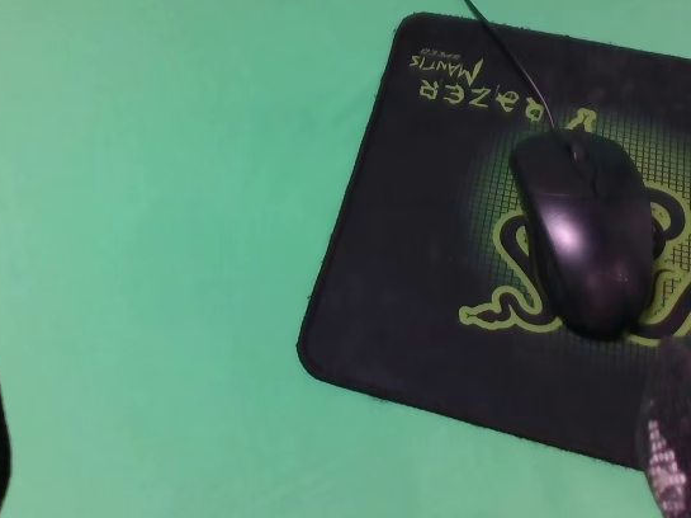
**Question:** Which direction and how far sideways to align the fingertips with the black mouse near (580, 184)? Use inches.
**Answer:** right by 5.4 inches

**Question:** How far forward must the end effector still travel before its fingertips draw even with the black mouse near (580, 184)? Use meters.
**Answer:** roughly 0.247 meters

